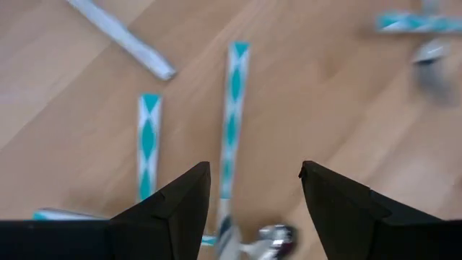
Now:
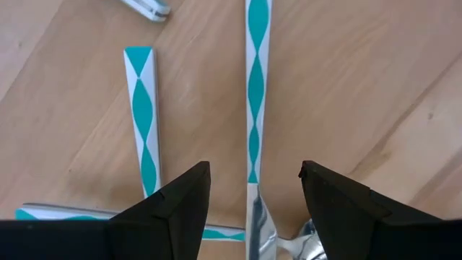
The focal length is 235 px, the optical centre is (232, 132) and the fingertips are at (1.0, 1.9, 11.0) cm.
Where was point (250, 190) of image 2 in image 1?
[223, 204]
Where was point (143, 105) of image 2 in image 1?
[148, 137]
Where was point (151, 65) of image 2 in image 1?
[158, 108]
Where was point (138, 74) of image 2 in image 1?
[149, 113]
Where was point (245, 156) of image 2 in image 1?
[220, 179]
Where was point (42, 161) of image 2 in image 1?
[53, 175]
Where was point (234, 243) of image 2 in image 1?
[207, 246]
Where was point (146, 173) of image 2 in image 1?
[143, 188]
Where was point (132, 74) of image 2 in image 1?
[144, 112]
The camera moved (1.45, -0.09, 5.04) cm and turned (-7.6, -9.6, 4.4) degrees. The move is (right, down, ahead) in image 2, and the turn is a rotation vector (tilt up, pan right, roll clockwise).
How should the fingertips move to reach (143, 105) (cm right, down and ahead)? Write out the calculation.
In image 1: (148, 137)
Lens distortion: small
Without the rotation = (148, 137) rotated by (7.6, 9.6, -4.4) degrees = (189, 111)
Shift in x = 189 - 143 = 46 px
Pixels from centre = 189 - 232 = -43 px
Depth = (focal length * move right - pixels from centre * move ahead) / shift = (235 * 1.45 - (-43) * 5.04) / 46 = (340.75 - (-216.72)) / 46 = 557.47 / 46 = 12.1 cm
Right of the camera = (x - centre x) * depth / focal length = (143 - 232) * 12.1 / 235 = -4.6 cm
Down from the camera = (y - centre y) * depth / focal length = (105 - 132) * 12.1 / 235 = -1.4 cm
From the fingertips = (right, down, depth) - fingertips = (-4.6, -1.4, 12.1) - (1.0, 1.9, 11.0) = (-5.6, -3.3, 1.1) cm
If I closed now, would that point be between the fingertips? no
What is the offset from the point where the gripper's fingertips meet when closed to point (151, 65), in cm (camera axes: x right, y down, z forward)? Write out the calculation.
In image 1: (158, 108)
Lens distortion: small
Without the rotation = (158, 108) rotated by (7.6, 9.6, -4.4) degrees = (196, 82)
Shift in x = 196 - 151 = 45 px
Pixels from centre = 196 - 232 = -36 px
Depth = (focal length * move right - pixels from centre * move ahead) / shift = (235 * 1.45 - (-36) * 5.04) / 45 = (340.75 - (-181.44)) / 45 = 522.19 / 45 = 11.6 cm
Right of the camera = (x - centre x) * depth / focal length = (151 - 232) * 11.6 / 235 = -4.0 cm
Down from the camera = (y - centre y) * depth / focal length = (65 - 132) * 11.6 / 235 = -3.3 cm
From the fingertips = (right, down, depth) - fingertips = (-4.0, -3.3, 11.6) - (1.0, 1.9, 11.0) = (-5.0, -5.2, 0.6) cm
If I closed now, would that point be between the fingertips? no
